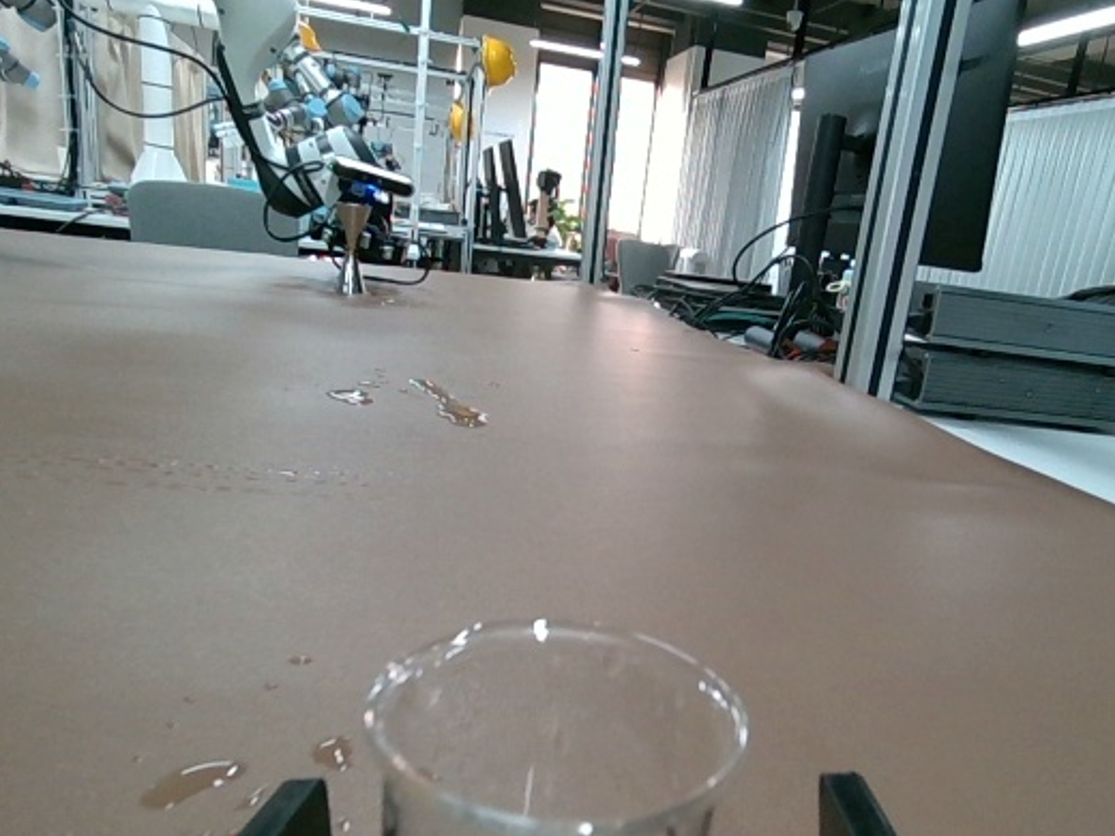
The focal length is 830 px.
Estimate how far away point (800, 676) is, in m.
0.25
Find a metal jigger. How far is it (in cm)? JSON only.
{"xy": [354, 213], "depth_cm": 102.6}
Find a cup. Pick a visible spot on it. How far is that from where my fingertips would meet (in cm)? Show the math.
Where the fingertips would meet: at (578, 785), depth: about 16.4 cm
Cup: at (558, 757), depth: about 20.1 cm
Forward = object depth - fingertip depth = 20.1 - 16.4 = 3.7 cm
Right of the fingertips: about -0.7 cm
Down from the fingertips: about 0.7 cm
Distance = sqrt(forward^2 + right^2 + down^2) = sqrt(3.7^2 + (-0.7)^2 + 0.7^2) = 3.8 cm
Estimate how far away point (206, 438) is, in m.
0.41
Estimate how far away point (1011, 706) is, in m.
0.25
